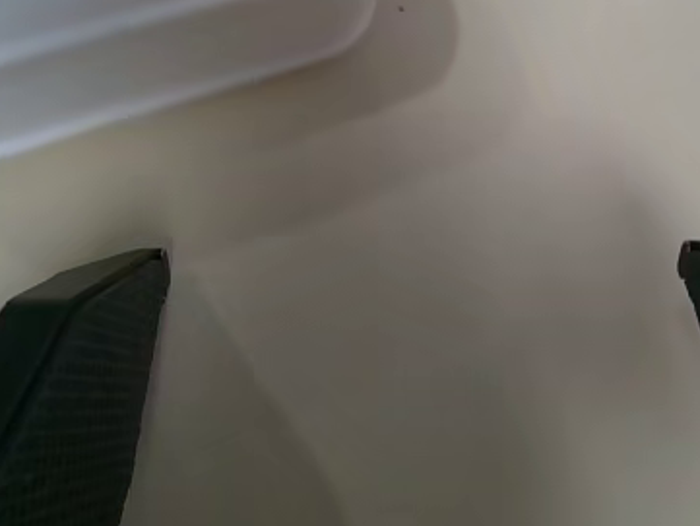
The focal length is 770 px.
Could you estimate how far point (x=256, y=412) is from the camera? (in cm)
9.9 centimeters.
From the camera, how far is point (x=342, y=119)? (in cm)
11.3 centimeters.
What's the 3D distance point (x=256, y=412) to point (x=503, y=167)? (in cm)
5.2 centimeters.
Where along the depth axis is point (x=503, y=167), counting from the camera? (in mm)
117 millimeters.
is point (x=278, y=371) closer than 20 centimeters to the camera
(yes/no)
Yes.
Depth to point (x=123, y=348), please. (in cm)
8.3 centimeters.
